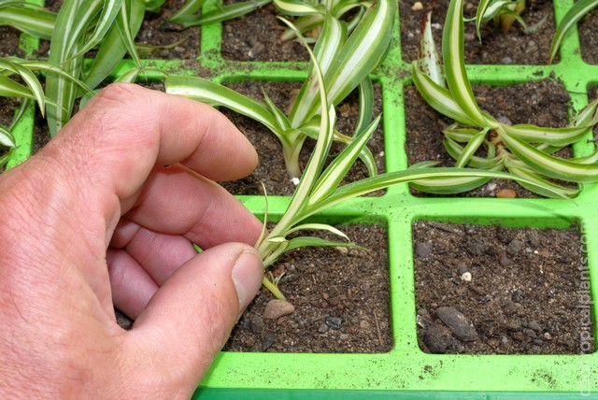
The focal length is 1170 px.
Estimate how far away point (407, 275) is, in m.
0.429
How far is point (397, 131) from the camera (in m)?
0.457
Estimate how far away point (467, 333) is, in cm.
42.2
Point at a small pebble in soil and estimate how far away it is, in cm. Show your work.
Pixel: (457, 323)
Opposite edges: (439, 307), (476, 339)
Size in pixels = sqrt((476 - 439)^2 + (339 - 307)^2) = 49 px
Actual size: about 1.8 cm
Distance from the camera = focal length * actual size / size in pixels = 1170 * 1.8 / 49 = 43.0 cm
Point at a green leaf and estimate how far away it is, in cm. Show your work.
Pixel: (404, 178)
Opposite edges: (305, 210), (533, 182)
Size in pixels = sqrt((533 - 305)^2 + (210 - 182)^2) = 230 px
Actual size: about 7.6 cm
Distance from the camera = focal length * actual size / size in pixels = 1170 * 7.6 / 230 = 38.7 cm
